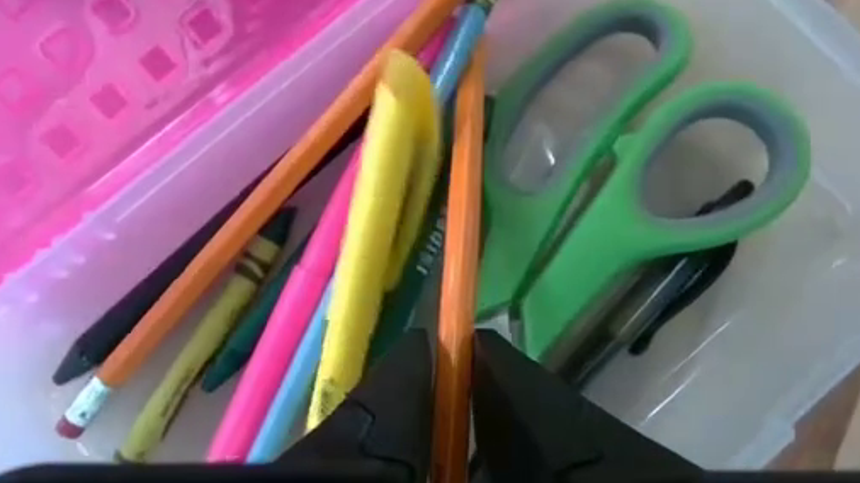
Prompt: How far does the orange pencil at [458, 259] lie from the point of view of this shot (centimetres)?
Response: 10.7 cm.

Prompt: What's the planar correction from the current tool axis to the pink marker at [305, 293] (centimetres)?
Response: Needs 3.3 cm to the left and 0.7 cm up to point at the pink marker at [305, 293].

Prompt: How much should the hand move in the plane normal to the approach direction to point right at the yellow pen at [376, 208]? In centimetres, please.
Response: The alignment correction needed for the yellow pen at [376, 208] in the end effector's frame is 1.6 cm to the left and 2.9 cm up.

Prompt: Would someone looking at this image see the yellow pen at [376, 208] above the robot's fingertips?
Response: Yes.

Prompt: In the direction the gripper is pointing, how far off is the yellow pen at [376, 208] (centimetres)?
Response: 0.8 cm forward.

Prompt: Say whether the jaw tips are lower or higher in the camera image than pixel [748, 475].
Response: The jaw tips are higher in the camera image.

